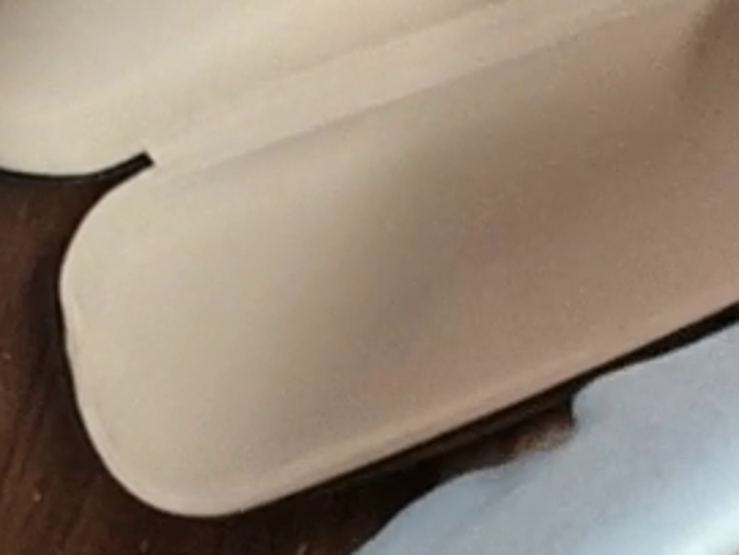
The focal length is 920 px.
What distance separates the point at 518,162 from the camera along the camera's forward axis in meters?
0.145

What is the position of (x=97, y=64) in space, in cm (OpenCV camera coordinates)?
(-4.2, -3.3, 13.4)

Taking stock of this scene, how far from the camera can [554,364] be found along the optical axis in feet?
0.430

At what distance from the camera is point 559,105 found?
14.8cm

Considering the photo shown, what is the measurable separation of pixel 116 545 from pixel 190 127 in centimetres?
7.6

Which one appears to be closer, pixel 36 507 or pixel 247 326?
pixel 247 326

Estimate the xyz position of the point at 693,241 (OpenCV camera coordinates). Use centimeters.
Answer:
(5.0, -0.6, 13.5)

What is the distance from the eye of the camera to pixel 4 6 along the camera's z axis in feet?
0.359

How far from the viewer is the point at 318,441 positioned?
131 millimetres

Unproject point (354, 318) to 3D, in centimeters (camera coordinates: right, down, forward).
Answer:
(-0.2, 0.6, 13.8)

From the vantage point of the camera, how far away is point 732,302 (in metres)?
0.131

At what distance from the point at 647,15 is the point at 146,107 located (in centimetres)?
8.7

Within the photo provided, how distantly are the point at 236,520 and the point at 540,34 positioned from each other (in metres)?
0.100

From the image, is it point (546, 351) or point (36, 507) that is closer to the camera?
point (546, 351)

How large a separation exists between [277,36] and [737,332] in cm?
8.5

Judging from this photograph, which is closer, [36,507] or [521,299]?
[521,299]

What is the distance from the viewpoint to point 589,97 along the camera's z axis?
0.487 feet

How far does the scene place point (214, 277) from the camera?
0.144 metres

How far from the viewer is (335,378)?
13.5 centimetres

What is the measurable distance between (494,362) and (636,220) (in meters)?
0.032

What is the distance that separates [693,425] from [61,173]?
105mm
